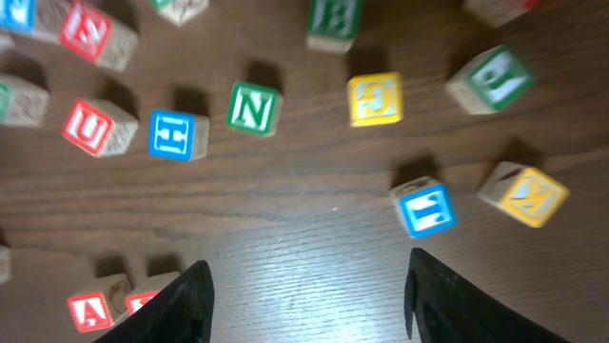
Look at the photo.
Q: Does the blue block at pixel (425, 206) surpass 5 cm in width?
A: no
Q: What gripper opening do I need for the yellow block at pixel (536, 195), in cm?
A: about 3.1 cm
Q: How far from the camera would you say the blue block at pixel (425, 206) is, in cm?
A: about 19.9 cm
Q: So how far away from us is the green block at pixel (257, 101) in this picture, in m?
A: about 0.198 m
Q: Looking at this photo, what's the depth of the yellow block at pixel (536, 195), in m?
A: about 0.193 m
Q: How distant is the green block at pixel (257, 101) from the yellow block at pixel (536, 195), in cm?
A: about 18.6 cm
